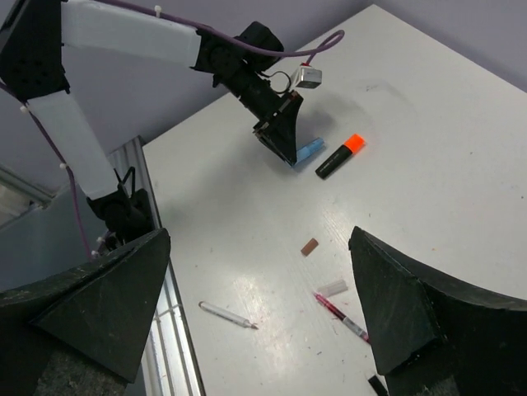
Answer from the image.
Trimming a strip off just one side edge, which side, left or right, would you crop to cut out the red pen at (321, 299) but keep the slim pale pen at (207, 307)?
Right.

If the red pen at (321, 299) slid into the slim pale pen at (207, 307), which way would the slim pale pen at (207, 307) get knocked from the camera's view, left or right?
Left.

